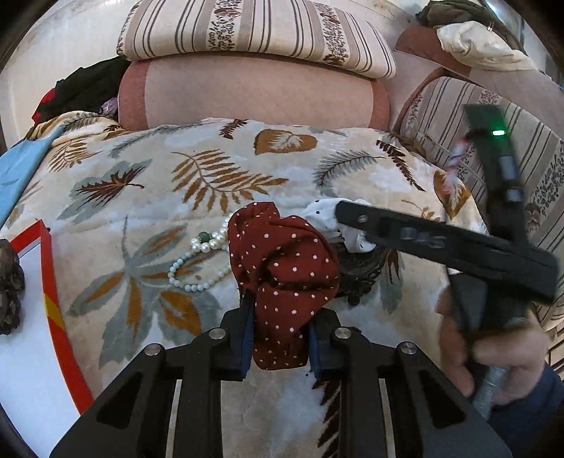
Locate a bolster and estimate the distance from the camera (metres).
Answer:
[254, 92], 0.439 metres

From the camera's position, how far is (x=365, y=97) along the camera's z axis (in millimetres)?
507

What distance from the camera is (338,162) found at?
1.217 feet

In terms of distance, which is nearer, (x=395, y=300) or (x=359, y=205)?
(x=359, y=205)

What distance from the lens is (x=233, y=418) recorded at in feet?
0.356

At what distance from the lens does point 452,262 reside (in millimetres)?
79

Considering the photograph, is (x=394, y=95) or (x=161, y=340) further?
(x=394, y=95)

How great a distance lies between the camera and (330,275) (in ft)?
0.308

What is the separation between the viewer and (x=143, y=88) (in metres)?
0.353

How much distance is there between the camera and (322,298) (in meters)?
0.089

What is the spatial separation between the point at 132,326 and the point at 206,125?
0.420 meters

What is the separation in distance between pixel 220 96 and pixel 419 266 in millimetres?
529

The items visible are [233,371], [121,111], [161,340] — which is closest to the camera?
[233,371]

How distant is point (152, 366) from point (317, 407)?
0.419 ft

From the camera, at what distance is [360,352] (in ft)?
0.215

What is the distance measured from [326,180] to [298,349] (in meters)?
0.282

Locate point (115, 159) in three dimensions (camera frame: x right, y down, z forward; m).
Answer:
(-0.288, -0.133, 0.281)

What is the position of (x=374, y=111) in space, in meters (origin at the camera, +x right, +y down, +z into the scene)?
(0.286, -0.380, 0.535)
